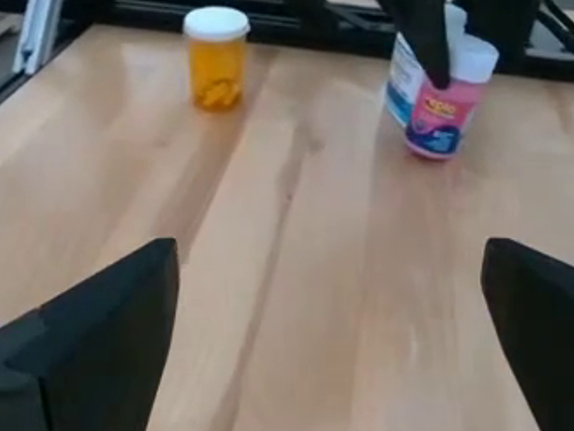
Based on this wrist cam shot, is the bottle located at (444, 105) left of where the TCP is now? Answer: No
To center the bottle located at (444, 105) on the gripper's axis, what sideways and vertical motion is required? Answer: Right by 95 millimetres, down by 34 millimetres
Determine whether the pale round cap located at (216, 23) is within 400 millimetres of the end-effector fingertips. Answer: Yes
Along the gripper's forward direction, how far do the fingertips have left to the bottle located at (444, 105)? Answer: 248 millimetres
